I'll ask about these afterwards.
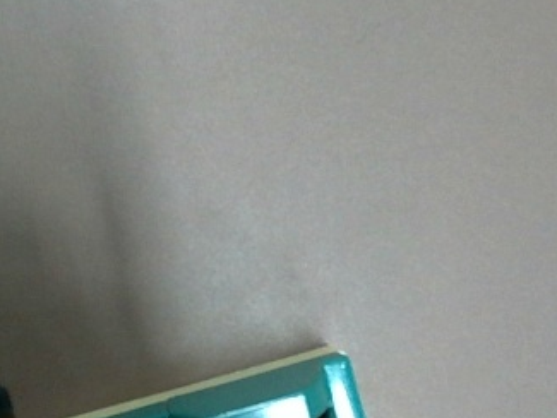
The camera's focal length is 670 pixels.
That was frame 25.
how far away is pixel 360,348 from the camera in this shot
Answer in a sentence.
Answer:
In this image, the depth of pixel 360,348 is roughly 0.209 metres.
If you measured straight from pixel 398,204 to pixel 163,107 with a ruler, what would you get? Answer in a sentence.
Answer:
The segment joining pixel 398,204 and pixel 163,107 has a length of 0.079 metres.
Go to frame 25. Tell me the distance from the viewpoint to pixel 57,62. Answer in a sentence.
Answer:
Seen from the camera, pixel 57,62 lies at a depth of 0.200 metres.
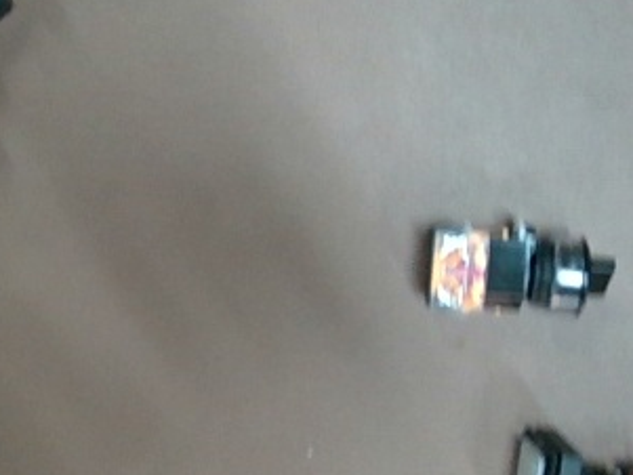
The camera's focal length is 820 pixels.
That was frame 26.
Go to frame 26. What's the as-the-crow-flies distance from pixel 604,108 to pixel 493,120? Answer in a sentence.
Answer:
Measured point to point, pixel 604,108 and pixel 493,120 are 0.048 metres apart.
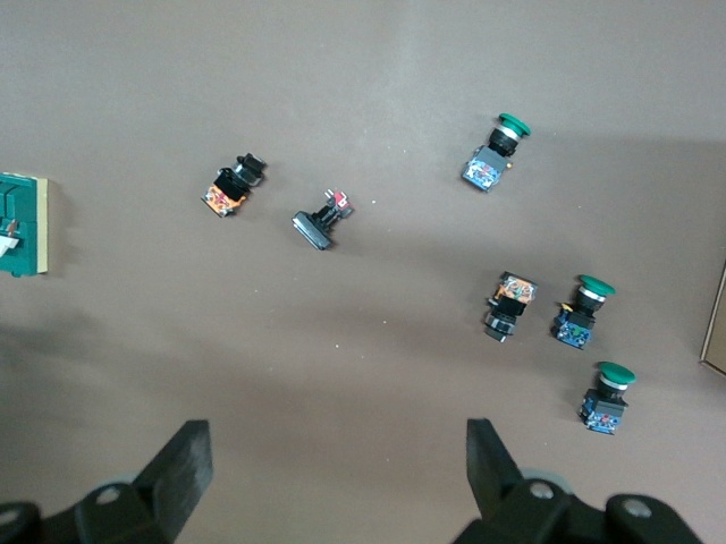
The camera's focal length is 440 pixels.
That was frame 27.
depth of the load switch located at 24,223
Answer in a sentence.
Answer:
From the lens, the load switch located at 24,223 is about 0.525 metres away.
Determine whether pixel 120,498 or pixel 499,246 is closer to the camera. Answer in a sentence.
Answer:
Of pixel 120,498 and pixel 499,246, the camera is closer to pixel 120,498.
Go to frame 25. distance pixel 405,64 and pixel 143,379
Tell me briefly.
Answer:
The distance separating pixel 405,64 and pixel 143,379 is roughly 0.128 metres.
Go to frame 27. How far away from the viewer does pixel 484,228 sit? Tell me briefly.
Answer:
The camera's distance to pixel 484,228 comes out to 0.505 metres.
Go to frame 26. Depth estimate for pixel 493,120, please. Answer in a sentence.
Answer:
The estimated depth of pixel 493,120 from the camera is 0.377 metres.
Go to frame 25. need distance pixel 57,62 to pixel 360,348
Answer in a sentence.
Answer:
Pixel 360,348 lies at a distance from pixel 57,62 of about 0.128 metres.
